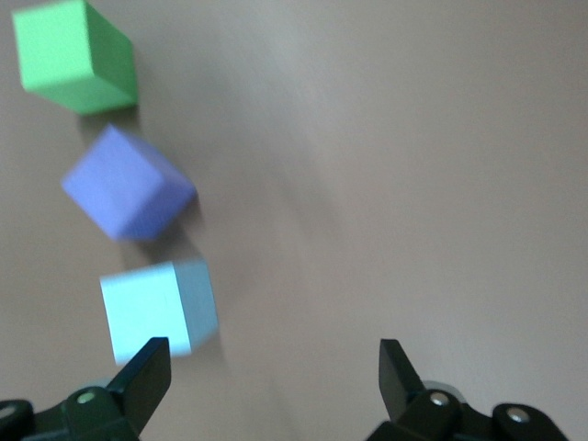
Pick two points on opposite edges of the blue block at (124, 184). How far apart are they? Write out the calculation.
Physical span: about 8.3 cm
Edges: (88, 151), (167, 225)
Apparent span = sqrt((167 - 88)^2 + (225 - 151)^2) = 108 px
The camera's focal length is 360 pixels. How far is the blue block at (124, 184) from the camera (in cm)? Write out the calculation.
Distance = focal length * physical span / apparent span = 360 * 8.3 / 108 = 27.7 cm
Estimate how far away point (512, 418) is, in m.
0.09
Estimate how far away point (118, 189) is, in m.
0.26
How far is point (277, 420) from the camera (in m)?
0.30
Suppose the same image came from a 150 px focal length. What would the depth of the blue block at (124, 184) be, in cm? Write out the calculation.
Distance = focal length * physical span / apparent span = 150 * 8.3 / 108 = 11.5 cm
